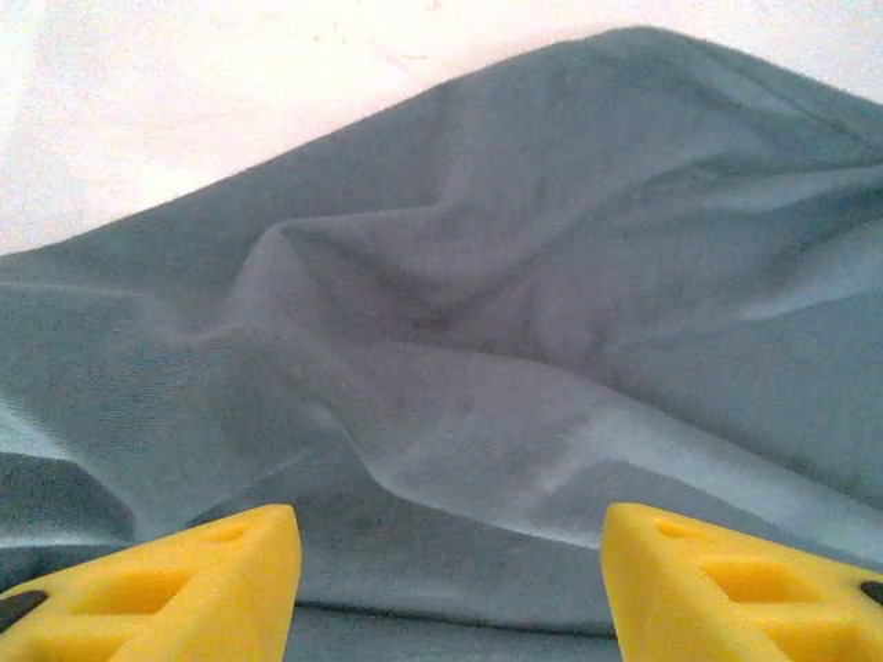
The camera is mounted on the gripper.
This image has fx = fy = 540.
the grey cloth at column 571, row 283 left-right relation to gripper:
right
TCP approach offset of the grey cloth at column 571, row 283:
0.112 m
